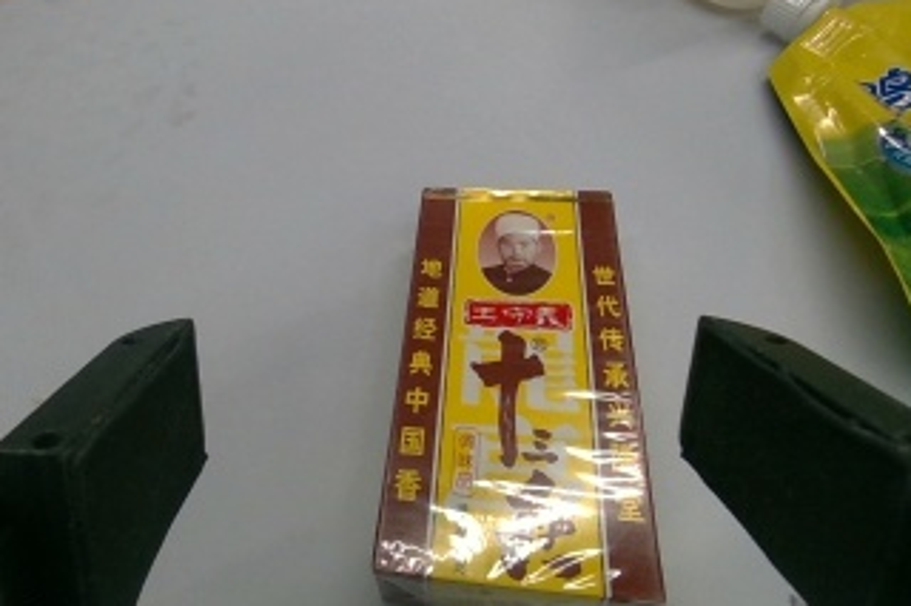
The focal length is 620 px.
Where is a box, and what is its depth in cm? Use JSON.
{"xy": [516, 530], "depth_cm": 13.1}
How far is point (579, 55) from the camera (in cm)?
27.9
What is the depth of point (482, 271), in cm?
17.5
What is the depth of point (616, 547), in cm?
12.7
